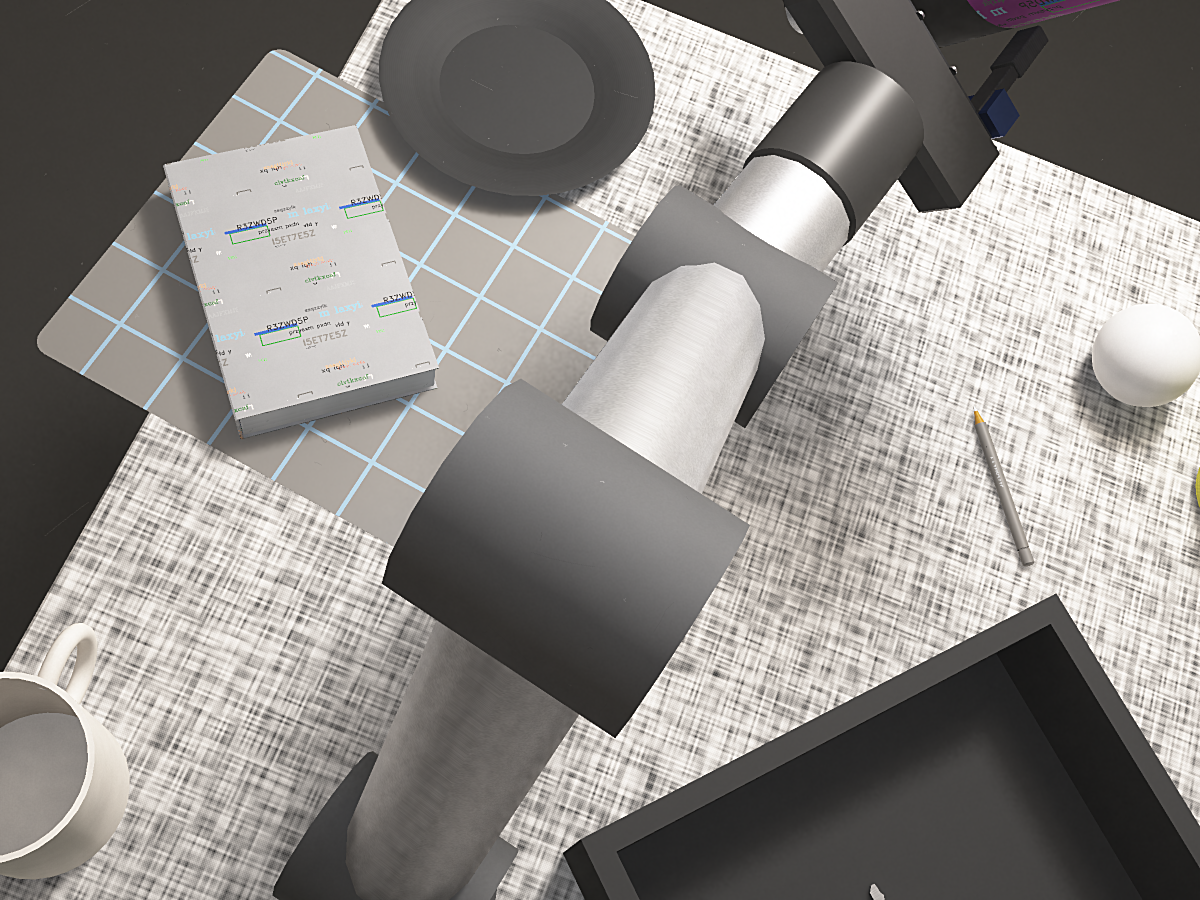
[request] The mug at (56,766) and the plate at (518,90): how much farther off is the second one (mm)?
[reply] roughly 201 mm
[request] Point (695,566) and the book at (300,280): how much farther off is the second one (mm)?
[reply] roughly 418 mm
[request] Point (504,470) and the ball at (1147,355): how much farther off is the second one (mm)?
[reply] roughly 449 mm
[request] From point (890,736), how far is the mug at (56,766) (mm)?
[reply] roughly 461 mm
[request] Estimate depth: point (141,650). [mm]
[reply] roughly 733 mm
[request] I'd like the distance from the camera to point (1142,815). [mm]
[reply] roughly 727 mm
